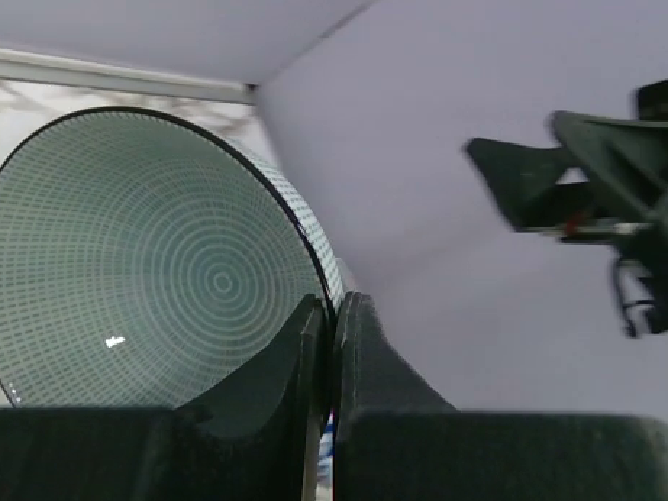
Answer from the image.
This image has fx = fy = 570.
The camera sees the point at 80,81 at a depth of 59.0 cm.
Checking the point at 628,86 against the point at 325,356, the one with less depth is the point at 325,356.
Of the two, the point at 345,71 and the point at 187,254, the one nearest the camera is the point at 187,254.
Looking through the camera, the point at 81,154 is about 15.6 cm away.
